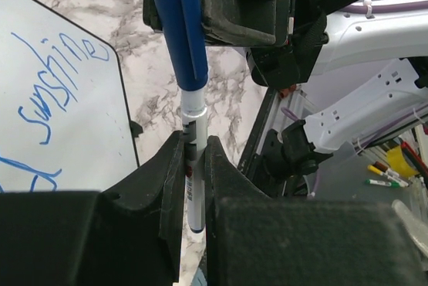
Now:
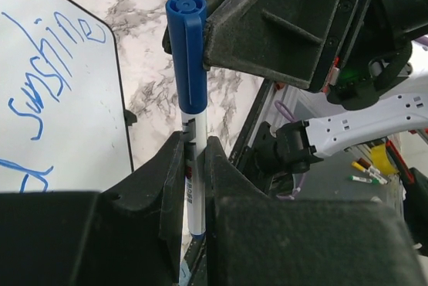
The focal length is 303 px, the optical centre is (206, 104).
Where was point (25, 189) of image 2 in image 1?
[35, 189]
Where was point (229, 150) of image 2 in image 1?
[237, 158]
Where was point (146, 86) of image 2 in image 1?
[151, 100]
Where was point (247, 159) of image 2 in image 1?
[256, 166]
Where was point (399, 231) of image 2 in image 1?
on the gripper
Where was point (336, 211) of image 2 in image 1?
on the gripper
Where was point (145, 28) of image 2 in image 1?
[147, 48]
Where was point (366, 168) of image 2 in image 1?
[383, 171]
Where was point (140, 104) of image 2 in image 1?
[146, 117]
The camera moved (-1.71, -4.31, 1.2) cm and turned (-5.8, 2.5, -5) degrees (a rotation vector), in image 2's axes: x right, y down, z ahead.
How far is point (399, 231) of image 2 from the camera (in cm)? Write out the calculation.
In image 1: it moves with the camera, so can't triangulate
Depth ≈ 3.2 cm
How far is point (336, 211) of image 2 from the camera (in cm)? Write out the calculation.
In image 1: it moves with the camera, so can't triangulate
Depth ≈ 3.3 cm
